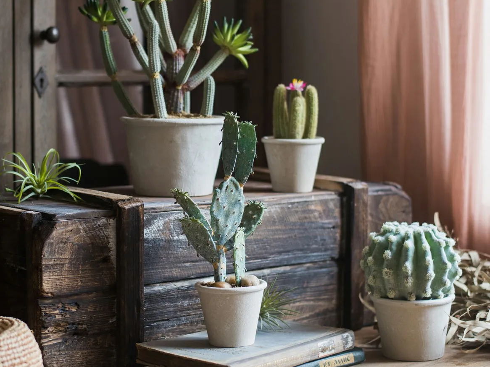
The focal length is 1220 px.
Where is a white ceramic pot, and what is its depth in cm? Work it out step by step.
Location: (173, 154)
Edges: (128, 154), (220, 153)
Size in the image = √((220 − 128)² + (154 − 153)²) = 92 px
Actual size ≈ 10.9 cm
Distance from the camera = focal length × actual size ÷ size in the image = 1220 × 10.9 ÷ 92 = 144.5 cm
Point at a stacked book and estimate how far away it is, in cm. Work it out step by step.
Location: (253, 359)
Edges: (140, 364), (362, 350)
Size in the image = √((362 − 140)² + (364 − 350)²) = 222 px
Actual size ≈ 24.1 cm
Distance from the camera = focal length × actual size ÷ size in the image = 1220 × 24.1 ÷ 222 = 132.4 cm
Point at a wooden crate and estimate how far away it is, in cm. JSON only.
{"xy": [154, 267], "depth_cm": 136.9}
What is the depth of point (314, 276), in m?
1.507
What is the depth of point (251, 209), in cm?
134.4
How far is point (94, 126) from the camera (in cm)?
168.7
